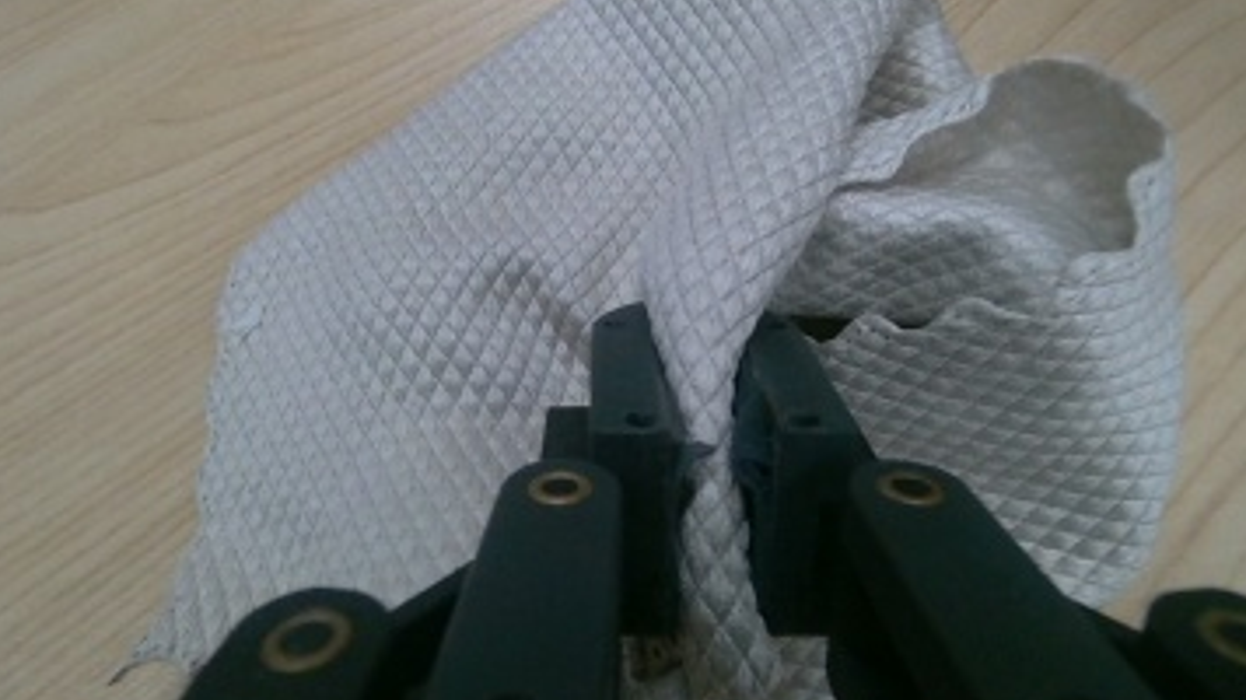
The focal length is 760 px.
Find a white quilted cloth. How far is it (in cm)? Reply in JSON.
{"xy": [764, 159], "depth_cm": 9.3}
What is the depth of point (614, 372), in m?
0.09
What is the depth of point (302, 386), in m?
0.10
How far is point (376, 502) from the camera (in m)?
0.10
